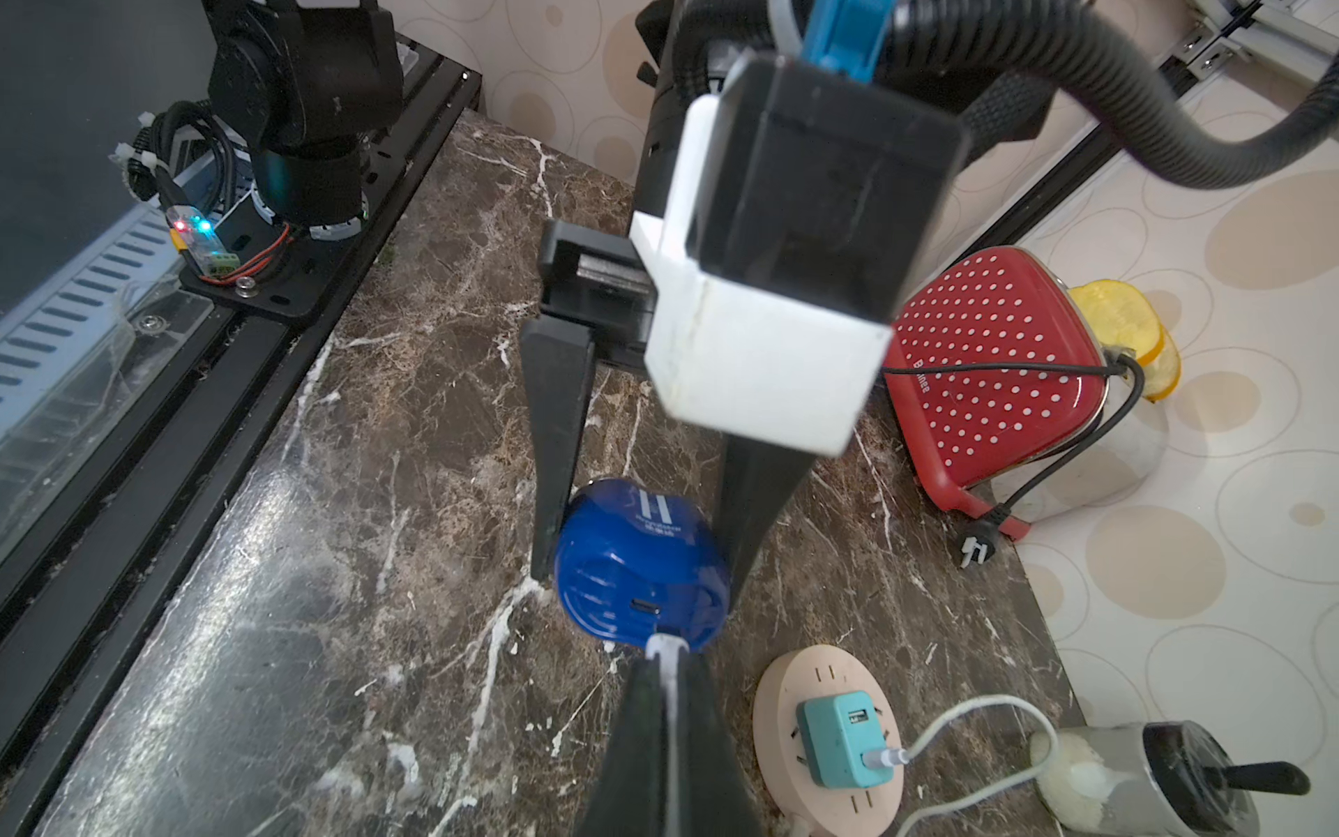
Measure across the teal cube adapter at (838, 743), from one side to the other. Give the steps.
Actual size ≈ 4.7 cm
Opposite edges: (805, 751), (882, 733)
Apparent size = √((882 - 805)² + (751 - 733)²) = 79 px
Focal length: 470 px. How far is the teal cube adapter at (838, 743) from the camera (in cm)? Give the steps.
Distance from the camera = focal length × actual size / apparent size = 470 × 4.7 / 79 = 28.0 cm
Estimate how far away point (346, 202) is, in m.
0.335
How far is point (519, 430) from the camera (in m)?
0.346
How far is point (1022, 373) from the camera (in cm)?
45.0
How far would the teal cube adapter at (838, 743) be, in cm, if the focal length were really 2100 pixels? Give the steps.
Distance from the camera = focal length × actual size / apparent size = 2100 × 4.7 / 79 = 124.9 cm
